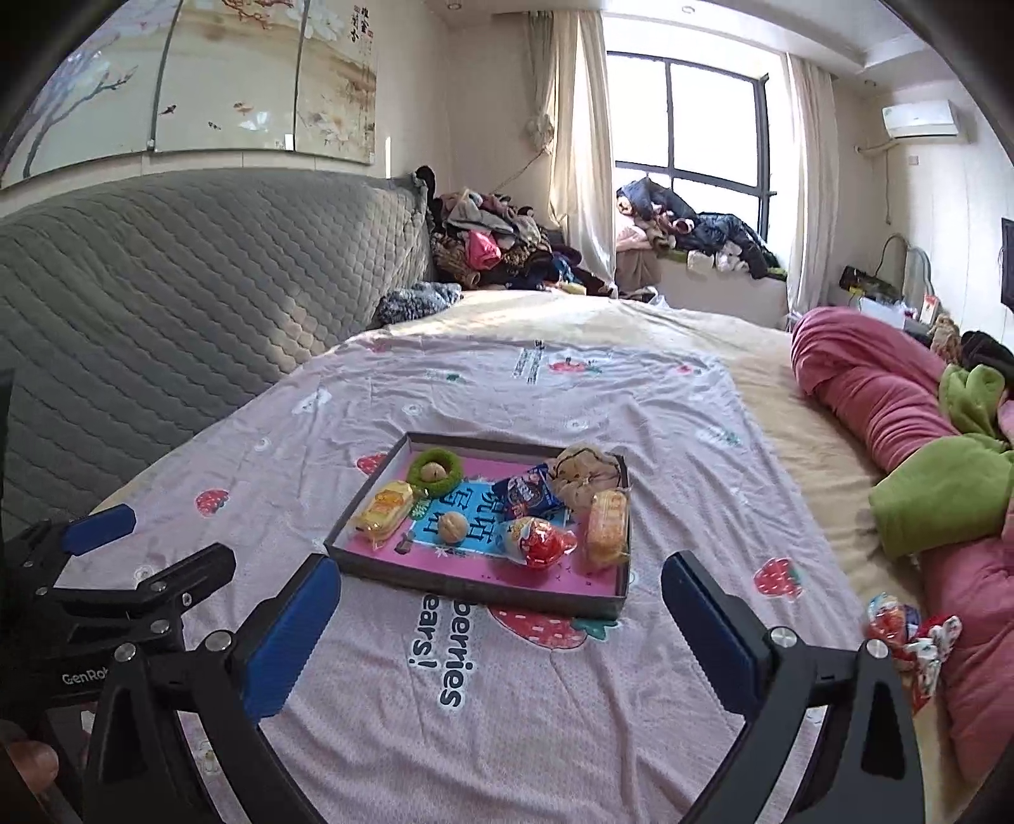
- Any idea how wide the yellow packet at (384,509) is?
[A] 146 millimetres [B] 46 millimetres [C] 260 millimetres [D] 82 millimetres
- [B] 46 millimetres
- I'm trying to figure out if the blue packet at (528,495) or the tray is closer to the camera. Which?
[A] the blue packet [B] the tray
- [B] the tray
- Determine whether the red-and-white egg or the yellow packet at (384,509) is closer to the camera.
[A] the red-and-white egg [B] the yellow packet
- [A] the red-and-white egg
